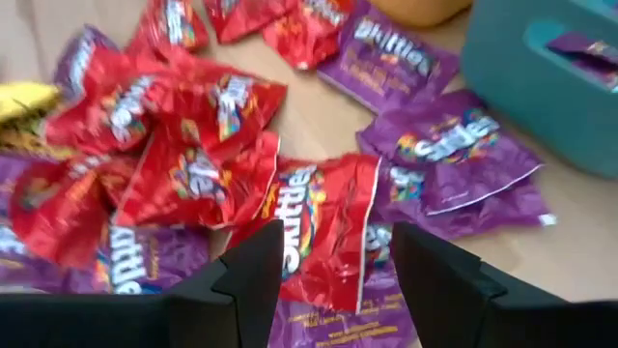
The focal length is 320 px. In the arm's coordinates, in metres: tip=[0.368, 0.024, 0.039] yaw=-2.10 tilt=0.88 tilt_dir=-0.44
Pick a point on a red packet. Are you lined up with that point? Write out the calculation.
Red packet: pixel (320, 227)
Spot straight below the gripper: (342, 245)
Offset right in the picture ≈ -0.010 m
Offset up in the picture ≈ 0.008 m
Picture right, in the arm's axes = (cos(yaw), sin(yaw)) = (cos(-2.10), sin(-2.10)) = (-0.505, -0.863)
Picture up, in the arm's axes = (-sin(yaw), cos(yaw)) = (0.863, -0.505)
Move = offset right × picture right + offset up × picture up = -0.010 × (-0.505, -0.863) + 0.008 × (0.863, -0.505) = (0.012, 0.005) m
Target = tip + move = (0.368, 0.024) + (0.012, 0.005) = (0.380, 0.029) m
Length of the move = √(0.012² + 0.005²) = 0.013 m
Lined up (within 0.02 m)? 0.013 < 0.02, so yes
